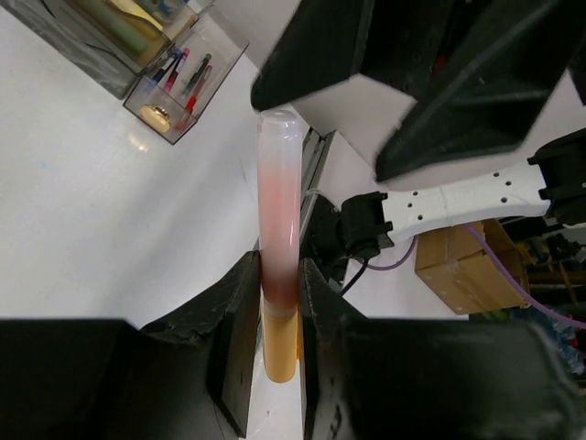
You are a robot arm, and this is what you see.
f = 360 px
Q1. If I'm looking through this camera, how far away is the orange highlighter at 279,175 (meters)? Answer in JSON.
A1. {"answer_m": 0.116}

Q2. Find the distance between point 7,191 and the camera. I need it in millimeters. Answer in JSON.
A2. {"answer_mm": 336}

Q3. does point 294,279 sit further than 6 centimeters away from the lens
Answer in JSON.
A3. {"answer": true}

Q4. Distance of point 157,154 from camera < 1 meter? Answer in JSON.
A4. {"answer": true}

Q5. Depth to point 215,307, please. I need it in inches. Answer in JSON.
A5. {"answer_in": 3.5}

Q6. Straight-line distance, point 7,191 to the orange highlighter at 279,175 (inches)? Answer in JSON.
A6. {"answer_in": 13.6}

